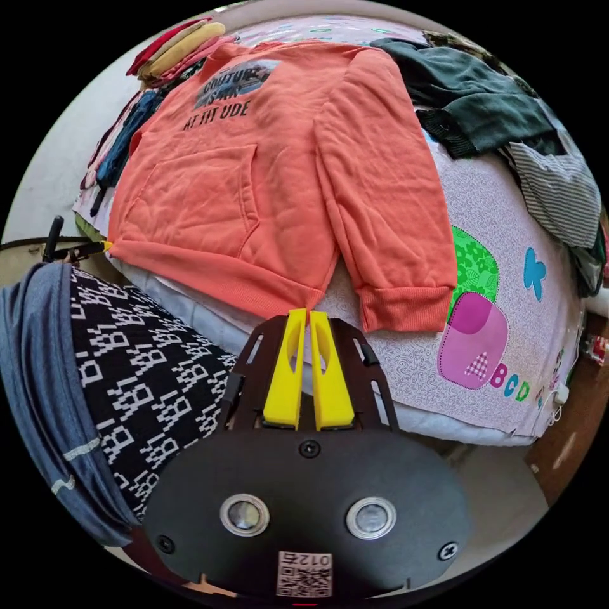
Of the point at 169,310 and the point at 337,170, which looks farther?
the point at 169,310

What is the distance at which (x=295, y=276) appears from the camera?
0.228 meters

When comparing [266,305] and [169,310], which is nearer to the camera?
[266,305]

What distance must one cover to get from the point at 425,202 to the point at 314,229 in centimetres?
17.3

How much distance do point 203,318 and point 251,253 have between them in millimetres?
152

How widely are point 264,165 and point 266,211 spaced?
0.091 metres

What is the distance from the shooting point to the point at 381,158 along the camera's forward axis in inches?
7.77

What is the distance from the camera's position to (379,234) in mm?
203

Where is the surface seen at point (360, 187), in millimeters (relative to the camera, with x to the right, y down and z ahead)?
(77, -169, 205)

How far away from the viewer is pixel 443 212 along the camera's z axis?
19.0 centimetres

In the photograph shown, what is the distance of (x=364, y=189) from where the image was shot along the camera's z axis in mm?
206

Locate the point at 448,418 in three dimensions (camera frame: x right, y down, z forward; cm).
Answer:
(27.2, 20.2, 22.9)

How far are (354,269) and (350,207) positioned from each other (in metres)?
0.080

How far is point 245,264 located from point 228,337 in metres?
0.129

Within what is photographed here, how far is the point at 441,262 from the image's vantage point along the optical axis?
0.633 feet

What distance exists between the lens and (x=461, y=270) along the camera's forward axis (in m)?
0.206

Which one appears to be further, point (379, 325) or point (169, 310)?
point (169, 310)

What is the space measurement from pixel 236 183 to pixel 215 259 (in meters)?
0.136

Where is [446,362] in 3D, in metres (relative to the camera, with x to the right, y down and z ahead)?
(0.227, 0.083, 0.221)

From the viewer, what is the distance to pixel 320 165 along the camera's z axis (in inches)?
8.02

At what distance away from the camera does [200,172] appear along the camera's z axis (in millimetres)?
247
